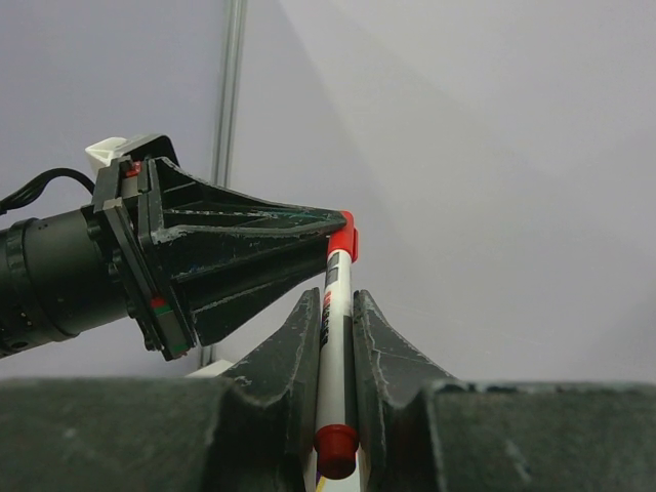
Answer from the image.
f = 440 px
Input: What's the distance to pixel column 373, row 349 from the camera position? No need to be exact. Say it as you would aloud.
Output: ninety-three millimetres
Input: Please tell me the depth of pixel column 395, row 170 as seen from the camera. No need to be exact. Say it as you would aloud.
Output: eight hundred eighteen millimetres
Input: Depth reading at pixel column 191, row 146? No need to be exact. Say it as you would aloud.
Output: nine hundred two millimetres
Input: So how far away from us is pixel column 237, row 99 in this picture? No need to be exact. Say it as you would aloud.
Output: nine hundred sixty-nine millimetres
Input: Depth to pixel column 336, row 149, please. No need to be exact. Say it as you would aloud.
Output: eight hundred sixty-nine millimetres
